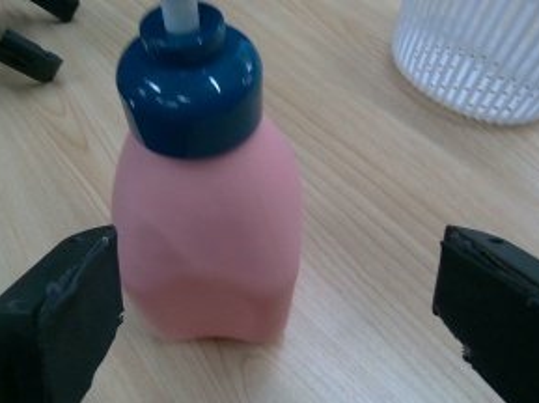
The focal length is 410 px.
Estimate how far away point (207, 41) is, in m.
0.091
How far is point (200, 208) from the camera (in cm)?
11.4
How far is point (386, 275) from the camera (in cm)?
20.7
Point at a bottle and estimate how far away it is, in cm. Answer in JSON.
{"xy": [207, 200], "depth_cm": 11.3}
